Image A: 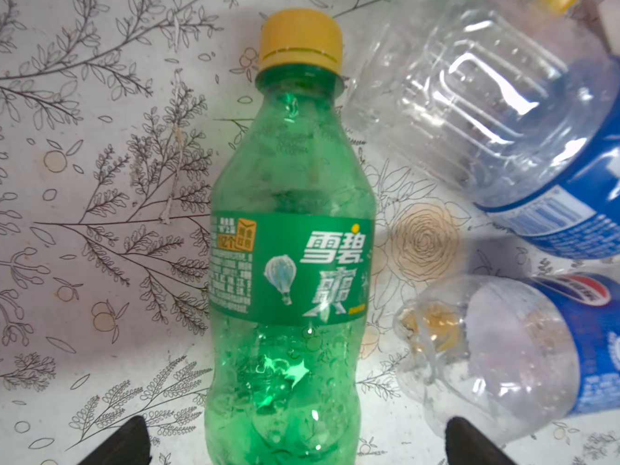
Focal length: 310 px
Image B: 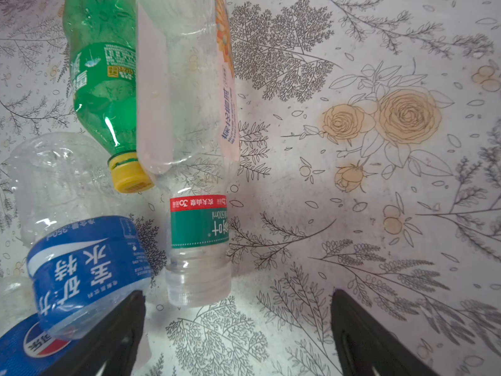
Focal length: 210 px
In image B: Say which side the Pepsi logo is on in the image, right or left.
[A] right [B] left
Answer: [B]
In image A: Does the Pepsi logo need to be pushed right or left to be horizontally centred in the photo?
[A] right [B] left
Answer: [B]
